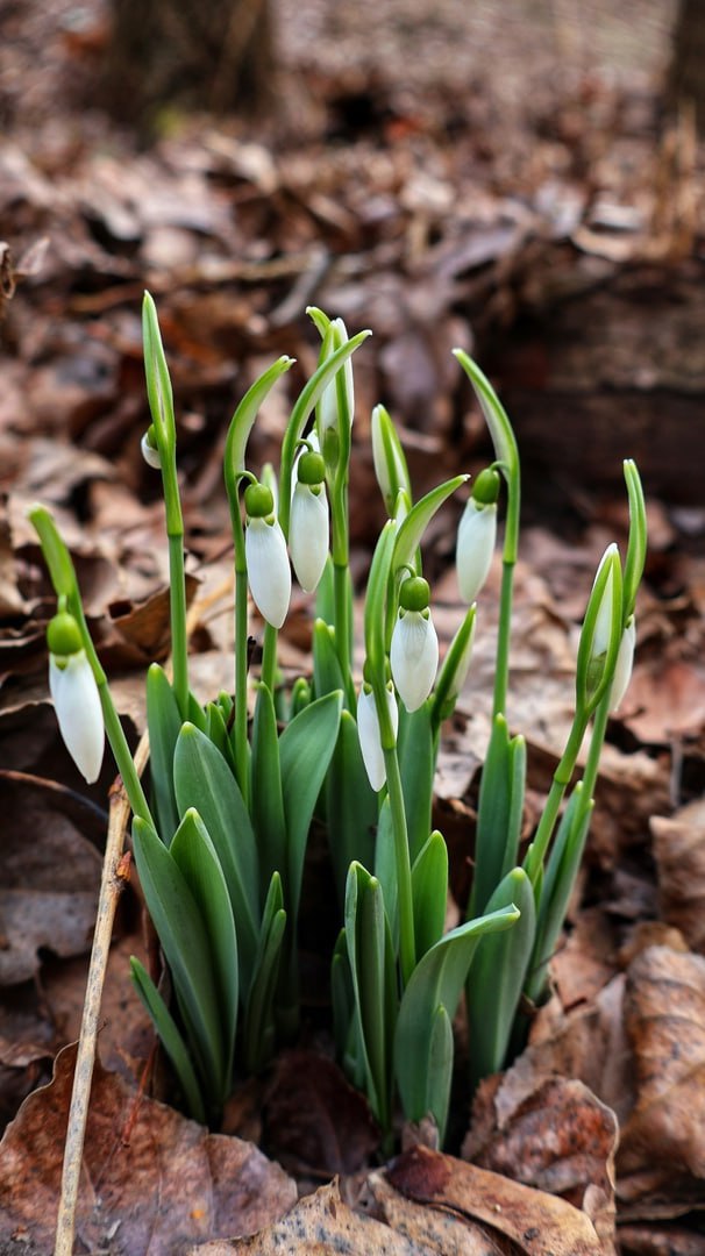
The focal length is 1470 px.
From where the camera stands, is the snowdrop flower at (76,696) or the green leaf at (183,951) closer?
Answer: snowdrop flower
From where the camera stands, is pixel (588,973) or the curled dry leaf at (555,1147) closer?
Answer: curled dry leaf at (555,1147)
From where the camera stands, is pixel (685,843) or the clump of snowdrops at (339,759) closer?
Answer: clump of snowdrops at (339,759)
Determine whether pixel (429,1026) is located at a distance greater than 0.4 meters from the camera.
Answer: Nope.
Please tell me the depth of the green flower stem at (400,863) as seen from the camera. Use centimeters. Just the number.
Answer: 22.7
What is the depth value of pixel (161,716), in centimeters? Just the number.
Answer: 23.9
